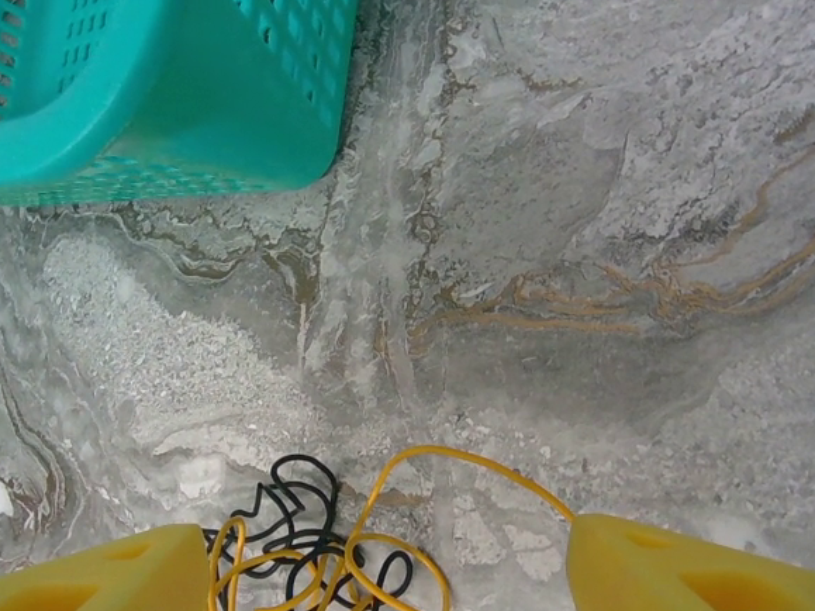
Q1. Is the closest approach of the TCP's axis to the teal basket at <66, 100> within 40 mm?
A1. no

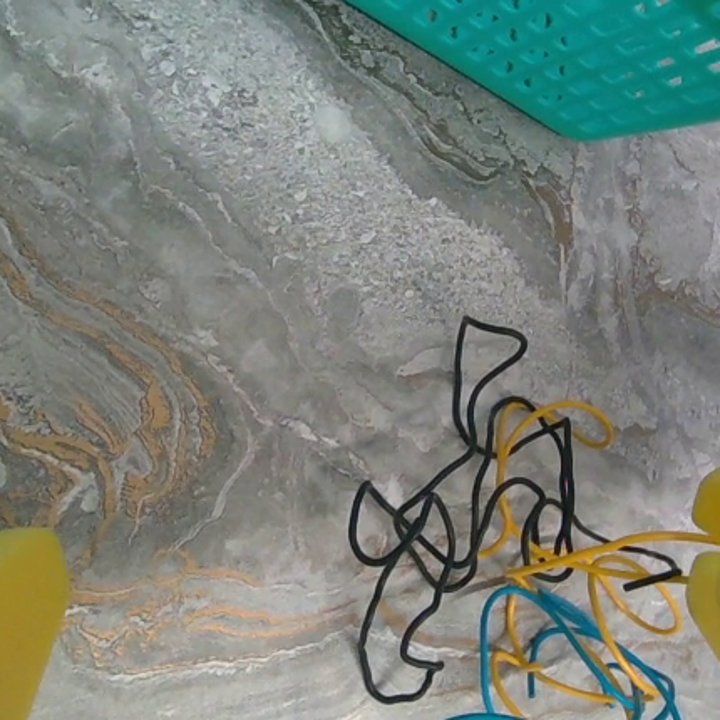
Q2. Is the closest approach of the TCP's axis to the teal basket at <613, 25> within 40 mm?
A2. no

